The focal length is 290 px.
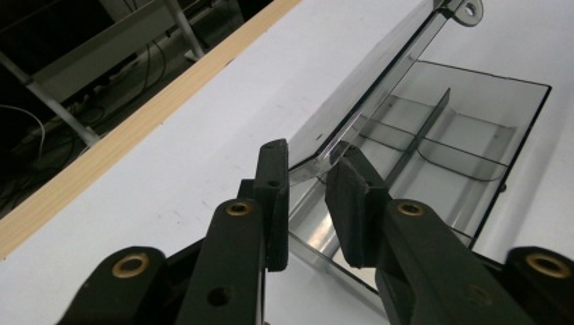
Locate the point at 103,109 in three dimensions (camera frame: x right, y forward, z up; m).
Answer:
(-1.031, 1.637, 0.301)

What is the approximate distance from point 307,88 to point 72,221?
10.90 inches

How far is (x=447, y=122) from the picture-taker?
0.830 ft

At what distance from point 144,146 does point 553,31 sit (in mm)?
444

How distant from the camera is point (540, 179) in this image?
0.669 feet

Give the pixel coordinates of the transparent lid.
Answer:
(379, 81)

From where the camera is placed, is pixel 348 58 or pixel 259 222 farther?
pixel 348 58

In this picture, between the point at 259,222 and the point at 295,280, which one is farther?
the point at 295,280

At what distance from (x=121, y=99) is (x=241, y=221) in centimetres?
187.6

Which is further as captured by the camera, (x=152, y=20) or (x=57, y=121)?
(x=57, y=121)

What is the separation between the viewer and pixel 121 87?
1.740 metres

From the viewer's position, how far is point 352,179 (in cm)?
8.8

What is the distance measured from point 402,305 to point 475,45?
0.332 metres

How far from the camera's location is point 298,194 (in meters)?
0.243

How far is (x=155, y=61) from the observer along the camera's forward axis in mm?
1841

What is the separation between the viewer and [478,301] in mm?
48

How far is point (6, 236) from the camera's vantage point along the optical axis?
32.8cm

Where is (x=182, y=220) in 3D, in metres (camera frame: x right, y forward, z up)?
(-0.093, 0.258, -0.050)
